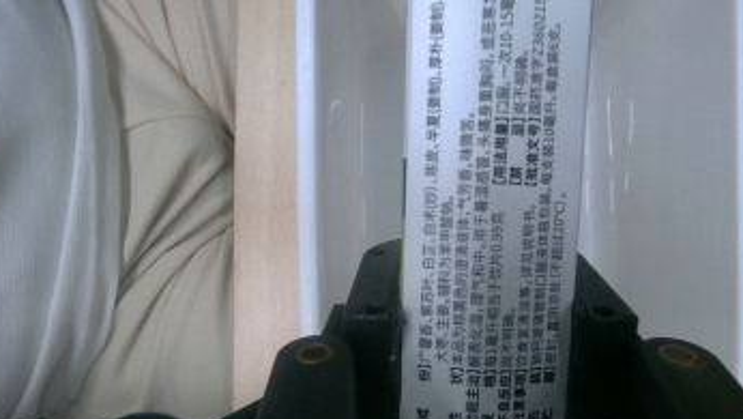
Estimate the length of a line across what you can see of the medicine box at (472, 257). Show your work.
Real size ≈ 2.8 cm
Endpoints: (403, 255), (575, 260)
Size in the image = √((575 − 403)² + (260 − 255)²) = 172 px
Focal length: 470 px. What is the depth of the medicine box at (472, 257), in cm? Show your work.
Distance from the camera = focal length × real size ÷ size in the image = 470 × 2.8 ÷ 172 = 7.7 cm
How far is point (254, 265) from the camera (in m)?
0.301
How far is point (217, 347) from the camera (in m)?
0.338
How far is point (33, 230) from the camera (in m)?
0.285
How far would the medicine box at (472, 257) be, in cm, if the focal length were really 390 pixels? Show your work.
Distance from the camera = focal length × real size ÷ size in the image = 390 × 2.8 ÷ 172 = 6.3 cm
